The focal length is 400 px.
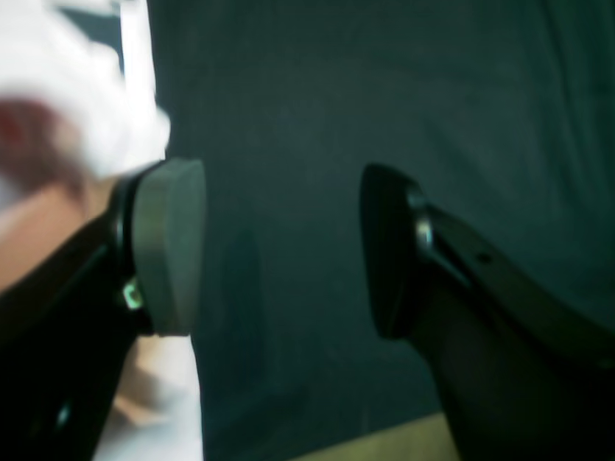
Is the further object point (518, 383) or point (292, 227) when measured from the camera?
point (292, 227)

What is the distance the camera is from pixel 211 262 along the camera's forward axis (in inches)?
7.42

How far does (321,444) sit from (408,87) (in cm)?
20.6

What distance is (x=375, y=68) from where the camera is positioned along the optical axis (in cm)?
21.6

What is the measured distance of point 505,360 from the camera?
0.218 feet

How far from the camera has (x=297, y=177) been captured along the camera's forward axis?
0.668ft

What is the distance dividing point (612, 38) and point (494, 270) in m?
0.327

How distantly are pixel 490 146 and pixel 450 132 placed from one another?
0.034 meters

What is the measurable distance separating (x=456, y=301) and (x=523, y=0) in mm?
260

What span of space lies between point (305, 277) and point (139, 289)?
5.21 inches

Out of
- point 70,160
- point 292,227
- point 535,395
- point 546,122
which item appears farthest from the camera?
point 546,122

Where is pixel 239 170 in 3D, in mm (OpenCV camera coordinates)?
(-33, -28, 189)

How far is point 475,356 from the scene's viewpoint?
74 millimetres

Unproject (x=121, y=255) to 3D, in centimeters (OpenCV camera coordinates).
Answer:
(-3.9, 0.5, 8.1)

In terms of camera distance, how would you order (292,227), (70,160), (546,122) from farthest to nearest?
(546,122), (292,227), (70,160)

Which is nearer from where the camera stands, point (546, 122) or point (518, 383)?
point (518, 383)

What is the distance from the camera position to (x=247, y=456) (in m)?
0.211

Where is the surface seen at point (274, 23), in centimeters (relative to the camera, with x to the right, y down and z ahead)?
(-1.6, -9.8, 18.7)

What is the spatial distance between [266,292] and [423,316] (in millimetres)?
124

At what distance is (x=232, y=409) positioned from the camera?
0.203 meters

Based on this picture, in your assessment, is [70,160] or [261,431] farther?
[261,431]

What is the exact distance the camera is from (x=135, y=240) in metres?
0.081

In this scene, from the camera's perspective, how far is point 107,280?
7.9cm
